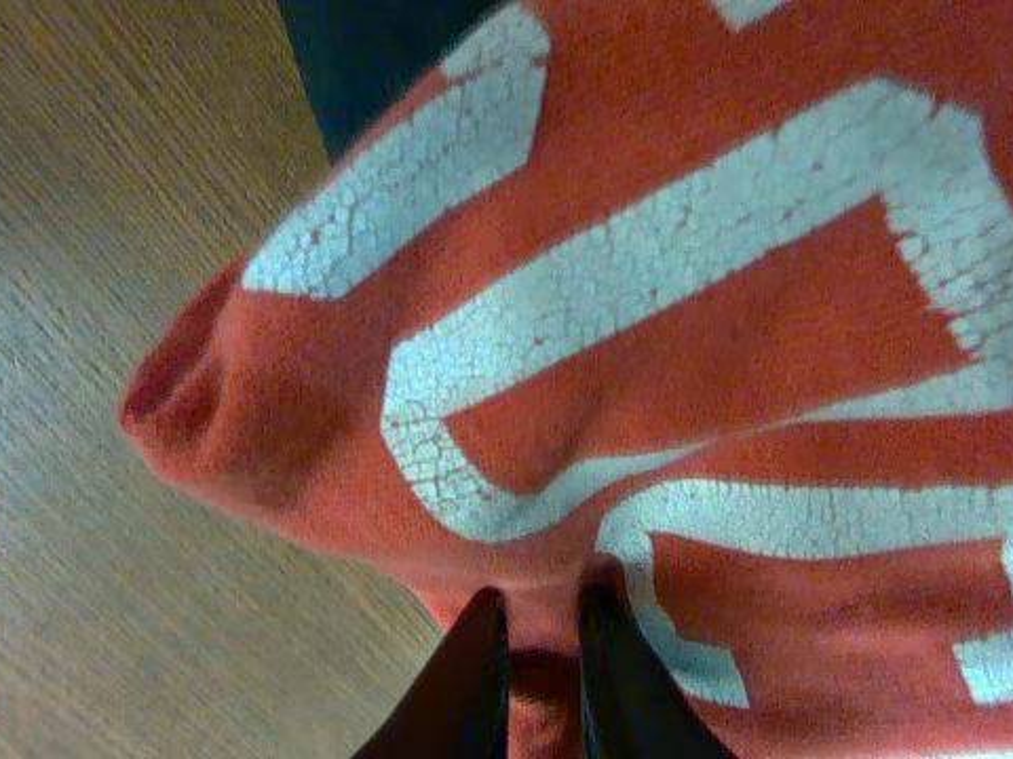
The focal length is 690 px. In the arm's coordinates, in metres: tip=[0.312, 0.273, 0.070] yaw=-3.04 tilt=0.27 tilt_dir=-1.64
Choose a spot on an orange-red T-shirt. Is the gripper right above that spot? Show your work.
Orange-red T-shirt: at (729, 315)
Where the gripper would land: (544, 622)
Error right in the image: about 0.016 m
Error up in the image: about 0.046 m
Image right, in the arm's axes = (cos(yaw), sin(yaw)) = (cos(-3.04), sin(-3.04)) = (-0.995, -0.101)
Image up, in the arm's axes = (-sin(yaw), cos(yaw)) = (0.101, -0.995)
Move = error right * image right + error up * image up = 0.016 * (-0.995, -0.101) + 0.046 * (0.101, -0.995) = (-0.011, -0.047) m
Goal = tip + move = (0.312, 0.273) + (-0.011, -0.047) = (0.301, 0.226) m
Length of the move = sqrt((-0.011)^2 + (-0.047)^2) = 0.048 m
Lined up (within 0.02 m)? 0.048 >= 0.02, so no
